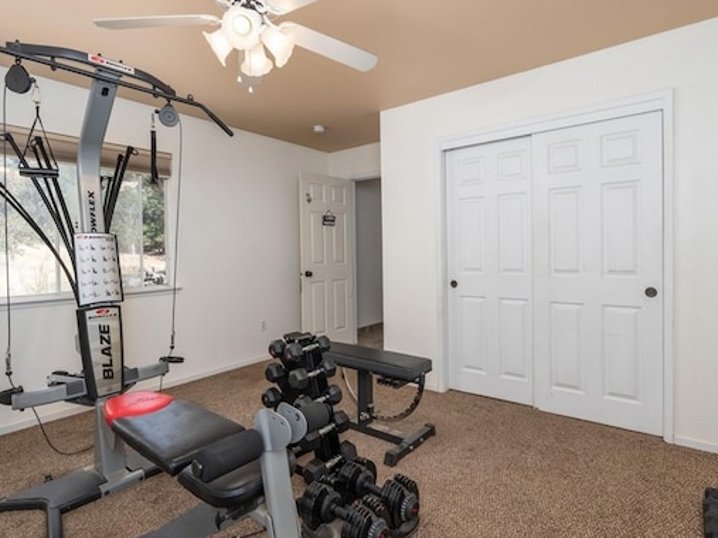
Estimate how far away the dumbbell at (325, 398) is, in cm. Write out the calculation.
Opposite edges: (294, 405), (341, 390)
Physical span ≈ 23.0 cm
Apparent span = sqrt((341 - 294)^2 + (405 - 390)^2) = 49 px
Focal length ≈ 400 px
Distance = focal length * physical span / apparent span = 400 * 23.0 / 49 = 187.8 cm
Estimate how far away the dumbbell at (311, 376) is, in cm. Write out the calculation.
Opposite edges: (288, 381), (336, 371)
Physical span ≈ 23.2 cm
Apparent span = sqrt((336 - 288)^2 + (381 - 371)^2) = 49 px
Distance = focal length * physical span / apparent span = 400 * 23.2 / 49 = 189.4 cm
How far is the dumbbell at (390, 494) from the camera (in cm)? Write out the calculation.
Opposite edges: (338, 466), (418, 523)
Physical span ≈ 41.2 cm
Apparent span = sqrt((418 - 338)^2 + (523 - 466)^2) = 98 px
Distance = focal length * physical span / apparent span = 400 * 41.2 / 98 = 168.2 cm
